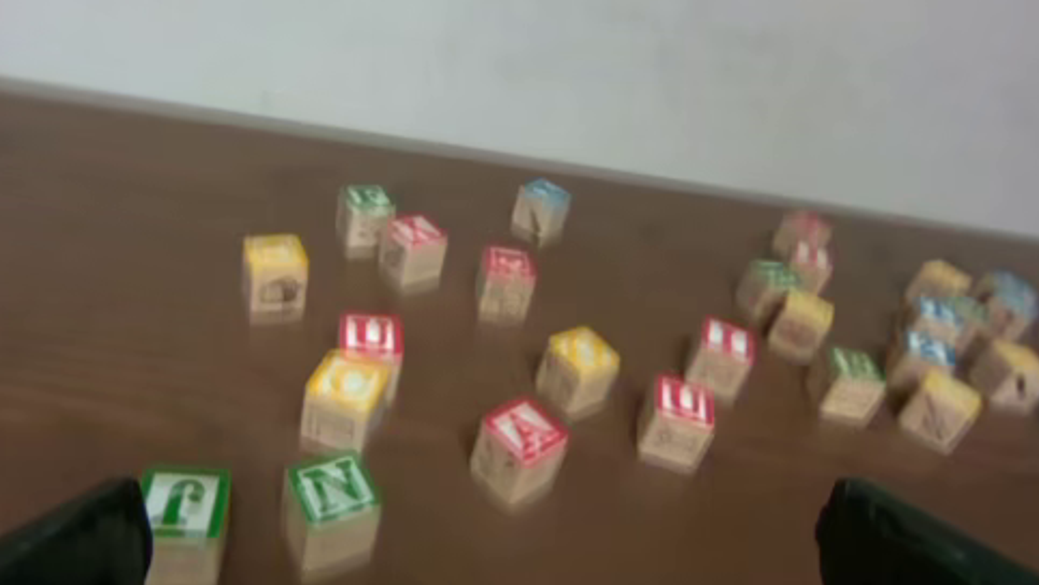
- If you index the photo as a matrix with rows counted from the top, does the yellow-faced cube @ (274,252) sit in an earlier row than the green-edged block @ (183,489)?
1: no 2: yes
- 2: yes
- If the camera moved only as far as the green-edged block @ (183,489) is away, would it still fall short of the yellow-faced cube @ (274,252)?
1: yes 2: no
- 1: yes
- If a level laser beam moves upward across the image from its bottom, which of the yellow-faced cube @ (274,252) or the green-edged block @ (183,489) does it cross first?
1: the yellow-faced cube 2: the green-edged block
- 2: the green-edged block
